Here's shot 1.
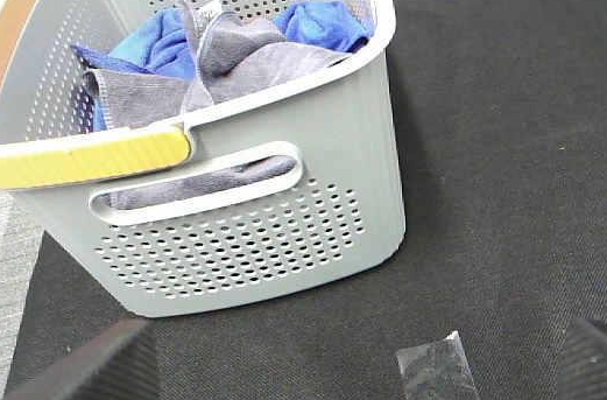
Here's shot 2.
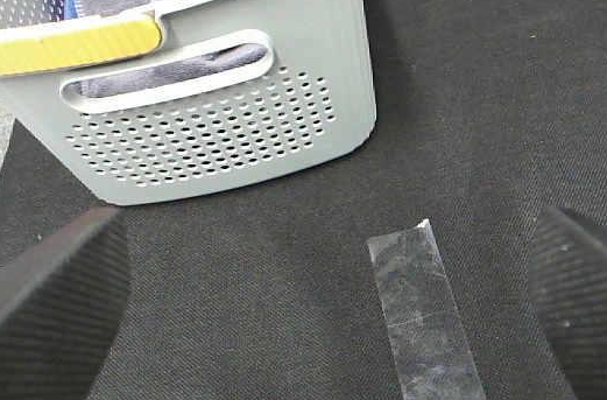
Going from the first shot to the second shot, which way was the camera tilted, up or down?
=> Down
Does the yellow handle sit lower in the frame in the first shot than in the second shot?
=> Yes
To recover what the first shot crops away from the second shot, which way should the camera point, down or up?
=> Down
